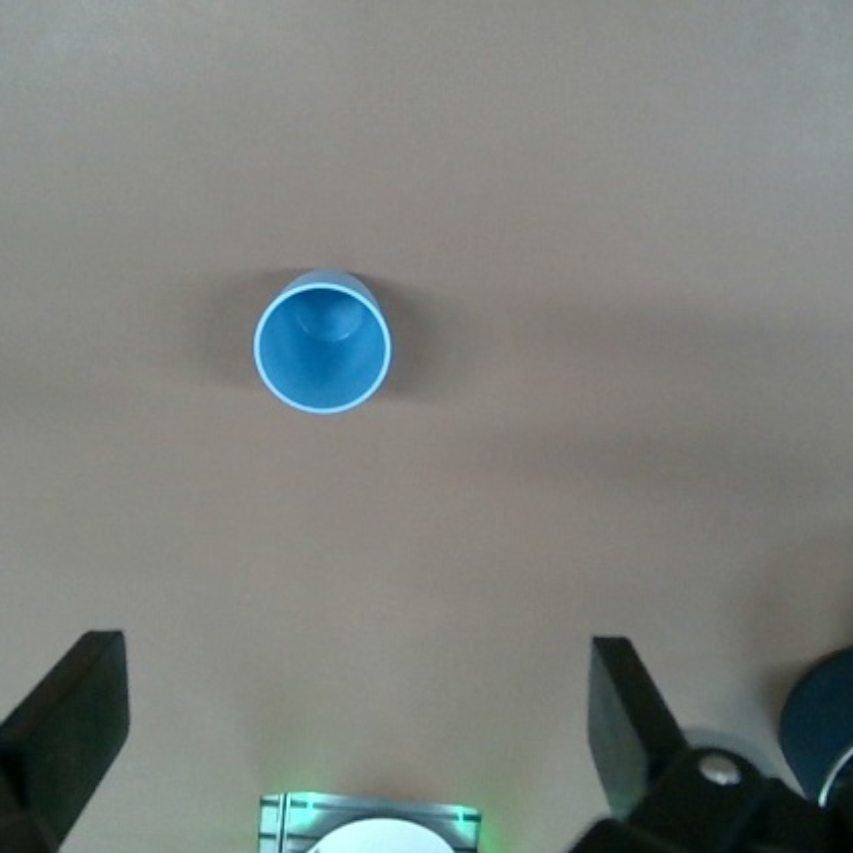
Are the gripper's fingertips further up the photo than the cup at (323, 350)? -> no
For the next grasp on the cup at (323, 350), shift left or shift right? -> left
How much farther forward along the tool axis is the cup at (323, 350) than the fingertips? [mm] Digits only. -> 382
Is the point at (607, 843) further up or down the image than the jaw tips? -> down
